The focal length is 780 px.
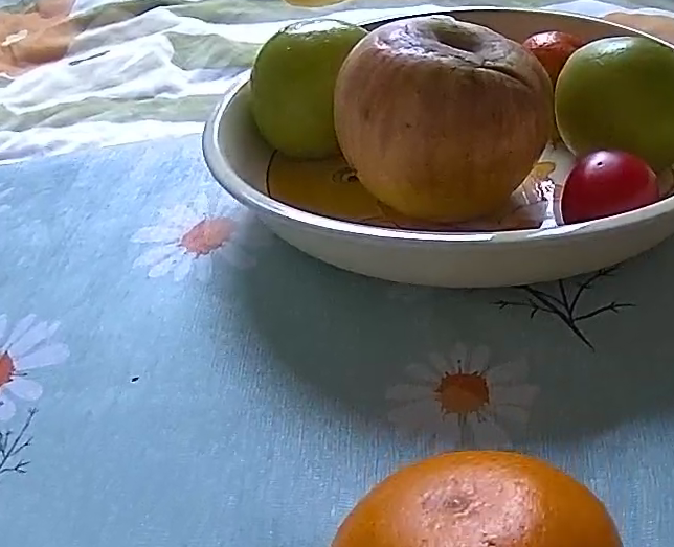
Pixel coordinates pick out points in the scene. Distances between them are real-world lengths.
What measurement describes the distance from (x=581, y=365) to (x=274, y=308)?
0.099 metres

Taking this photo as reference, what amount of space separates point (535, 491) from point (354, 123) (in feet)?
0.482

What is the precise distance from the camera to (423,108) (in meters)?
0.226

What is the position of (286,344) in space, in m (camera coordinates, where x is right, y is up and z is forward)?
(-0.016, -0.021, 0.238)

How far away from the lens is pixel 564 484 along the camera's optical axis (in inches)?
5.01

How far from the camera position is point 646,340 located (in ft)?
0.711

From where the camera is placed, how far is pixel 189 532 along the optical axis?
0.615 feet

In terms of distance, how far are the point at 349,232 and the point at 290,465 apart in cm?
6.5

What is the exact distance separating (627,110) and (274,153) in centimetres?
13.7

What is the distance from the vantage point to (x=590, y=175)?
236 millimetres

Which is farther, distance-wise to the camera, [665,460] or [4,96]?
[4,96]

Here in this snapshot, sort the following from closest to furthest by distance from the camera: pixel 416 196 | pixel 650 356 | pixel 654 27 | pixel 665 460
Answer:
pixel 665 460 → pixel 650 356 → pixel 416 196 → pixel 654 27

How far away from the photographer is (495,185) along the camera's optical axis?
0.236m

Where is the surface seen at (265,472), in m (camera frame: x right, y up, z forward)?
(-0.020, -0.051, 0.200)

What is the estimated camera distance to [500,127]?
22.7 centimetres

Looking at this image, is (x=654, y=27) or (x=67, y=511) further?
(x=654, y=27)

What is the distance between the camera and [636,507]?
172mm

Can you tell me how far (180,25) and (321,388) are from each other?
92.2 centimetres

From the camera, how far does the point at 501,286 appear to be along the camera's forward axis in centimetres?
22.9

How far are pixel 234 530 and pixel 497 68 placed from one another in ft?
0.500

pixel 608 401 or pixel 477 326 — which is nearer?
pixel 608 401

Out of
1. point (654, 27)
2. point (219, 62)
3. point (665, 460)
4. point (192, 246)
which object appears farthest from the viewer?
point (219, 62)

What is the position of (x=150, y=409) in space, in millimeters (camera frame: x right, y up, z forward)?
(-56, -39, 226)
